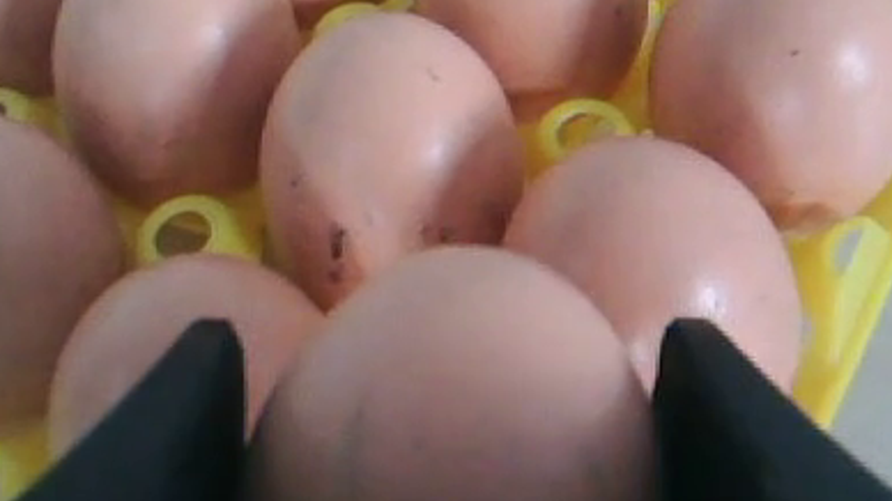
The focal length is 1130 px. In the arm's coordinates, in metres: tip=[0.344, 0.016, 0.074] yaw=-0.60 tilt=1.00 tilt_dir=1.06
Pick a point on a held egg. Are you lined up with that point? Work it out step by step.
Held egg: pixel (451, 492)
Going straight down, the gripper lands at: (453, 400)
Gap right in the image ≈ 0.002 m
Gap up in the image ≈ -0.017 m
Image right, in the arm's axes = (cos(yaw), sin(yaw)) = (cos(-0.60), sin(-0.60)) = (0.825, -0.565)
Image up, in the arm's axes = (-sin(yaw), cos(yaw)) = (0.565, 0.825)
Move = gap right * image right + gap up * image up = 0.002 * (0.825, -0.565) + (-0.017) * (0.565, 0.825) = (-0.008, -0.015) m
Goal = tip + move = (0.344, 0.016) + (-0.008, -0.015) = (0.336, 0.001) m
Distance to move = sqrt((-0.008)^2 + (-0.015)^2) = 0.017 m
Lined up (within 0.02 m)? 0.017 < 0.02, so yes
